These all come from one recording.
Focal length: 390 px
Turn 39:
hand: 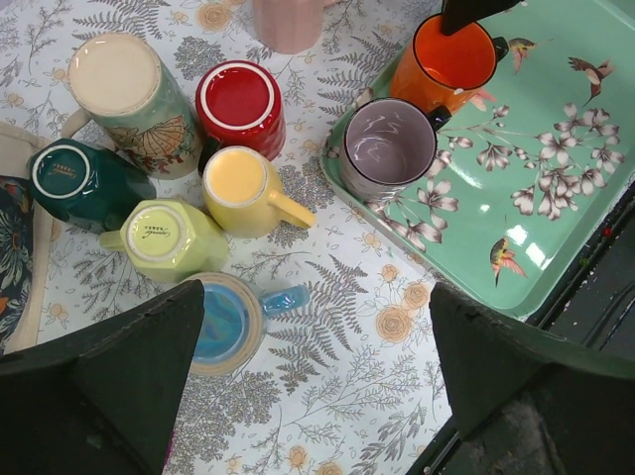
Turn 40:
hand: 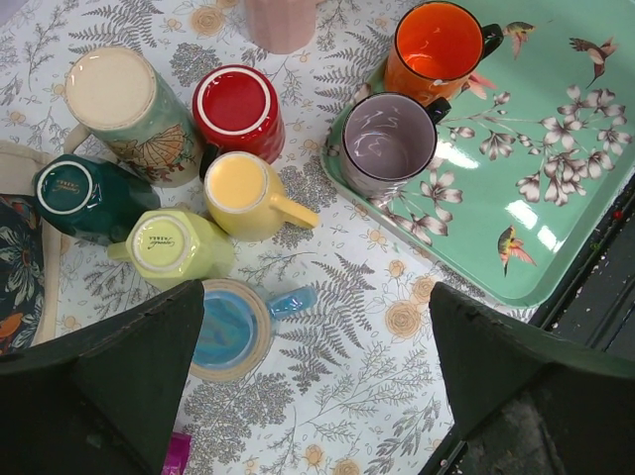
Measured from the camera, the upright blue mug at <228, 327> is 31.3 cm away.
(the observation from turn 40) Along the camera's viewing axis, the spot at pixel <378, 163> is 43.8 cm out.
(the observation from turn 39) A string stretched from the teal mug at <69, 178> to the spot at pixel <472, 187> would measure 41.2 cm.
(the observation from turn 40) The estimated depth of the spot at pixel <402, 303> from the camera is 43.3 cm.
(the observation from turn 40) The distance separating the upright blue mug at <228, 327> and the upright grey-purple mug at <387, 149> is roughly 26.4 cm.
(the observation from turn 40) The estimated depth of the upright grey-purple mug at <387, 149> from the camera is 44.0 cm.
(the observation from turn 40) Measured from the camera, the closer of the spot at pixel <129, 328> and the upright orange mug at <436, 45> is the spot at pixel <129, 328>.
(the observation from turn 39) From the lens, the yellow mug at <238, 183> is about 33.7 cm away.
